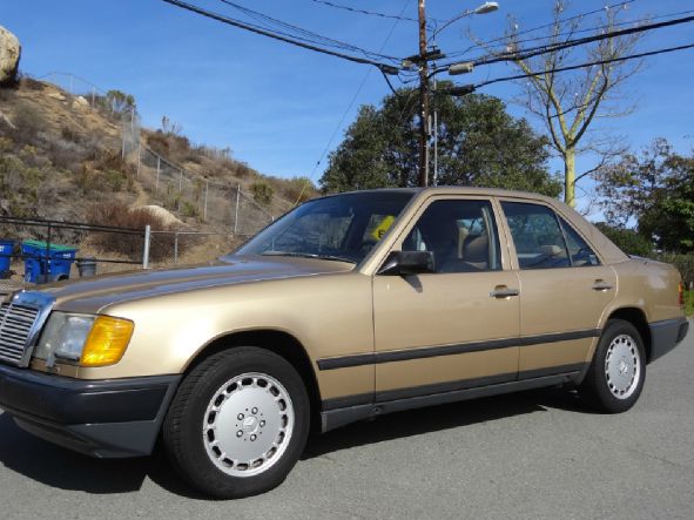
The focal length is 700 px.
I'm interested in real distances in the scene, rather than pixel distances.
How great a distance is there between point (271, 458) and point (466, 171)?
956 inches

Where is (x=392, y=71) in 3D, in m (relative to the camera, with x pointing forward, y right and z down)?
(19.16, 1.26, -5.20)

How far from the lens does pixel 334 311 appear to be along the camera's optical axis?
3.79 meters

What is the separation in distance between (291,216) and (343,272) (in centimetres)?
129

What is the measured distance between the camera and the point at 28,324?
3475 mm

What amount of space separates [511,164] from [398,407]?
2456 cm

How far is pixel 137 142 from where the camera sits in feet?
104

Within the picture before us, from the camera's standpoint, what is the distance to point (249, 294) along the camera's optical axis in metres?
3.56

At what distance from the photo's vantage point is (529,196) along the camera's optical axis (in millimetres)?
5239

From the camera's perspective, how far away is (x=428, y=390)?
13.8 ft

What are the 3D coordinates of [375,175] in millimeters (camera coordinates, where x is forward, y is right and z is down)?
(26373, 1066, -3202)

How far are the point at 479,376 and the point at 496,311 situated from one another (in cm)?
43

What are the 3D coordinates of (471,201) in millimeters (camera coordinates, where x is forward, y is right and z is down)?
(4806, 857, -405)

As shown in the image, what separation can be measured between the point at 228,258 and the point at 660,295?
355 centimetres

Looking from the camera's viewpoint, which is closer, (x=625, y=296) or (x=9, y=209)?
(x=625, y=296)

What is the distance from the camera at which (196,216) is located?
26250 mm

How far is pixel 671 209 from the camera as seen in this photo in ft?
76.0

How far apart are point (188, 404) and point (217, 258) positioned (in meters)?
1.60

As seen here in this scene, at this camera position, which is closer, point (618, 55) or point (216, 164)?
point (618, 55)

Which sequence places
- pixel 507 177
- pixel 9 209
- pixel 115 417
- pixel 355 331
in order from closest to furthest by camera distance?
pixel 115 417
pixel 355 331
pixel 9 209
pixel 507 177

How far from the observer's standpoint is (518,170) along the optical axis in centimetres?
2727

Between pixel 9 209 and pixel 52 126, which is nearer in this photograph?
pixel 9 209

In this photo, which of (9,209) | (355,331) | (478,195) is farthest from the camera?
(9,209)
